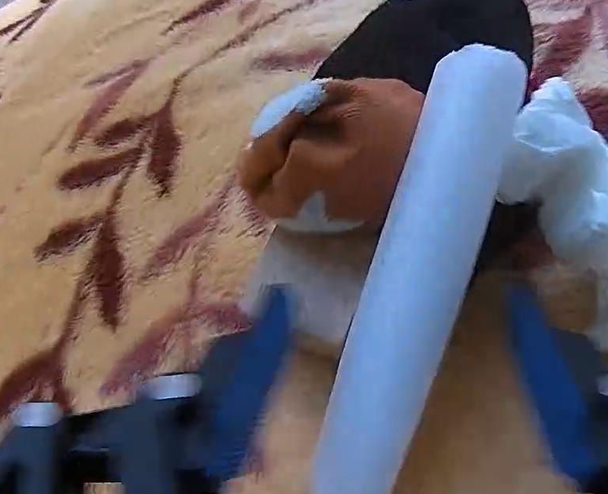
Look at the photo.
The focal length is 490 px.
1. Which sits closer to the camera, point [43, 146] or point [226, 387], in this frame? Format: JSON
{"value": "point [226, 387]"}
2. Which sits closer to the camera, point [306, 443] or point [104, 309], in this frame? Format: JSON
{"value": "point [306, 443]"}
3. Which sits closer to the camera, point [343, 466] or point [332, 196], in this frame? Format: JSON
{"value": "point [343, 466]"}
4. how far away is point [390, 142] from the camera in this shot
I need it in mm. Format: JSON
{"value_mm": 111}
